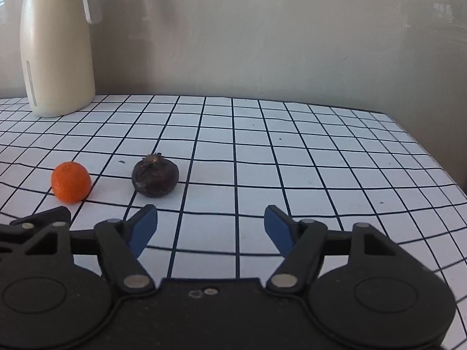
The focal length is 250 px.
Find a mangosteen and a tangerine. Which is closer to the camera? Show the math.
Mangosteen: at (155, 178), depth ≈ 22.1 cm
Tangerine: at (70, 181), depth ≈ 20.0 cm
Compare the depths: 20.0 < 22.1
Closer to the camera: tangerine
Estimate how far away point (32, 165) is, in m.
0.258
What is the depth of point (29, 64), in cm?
31.8
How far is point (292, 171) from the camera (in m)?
0.272
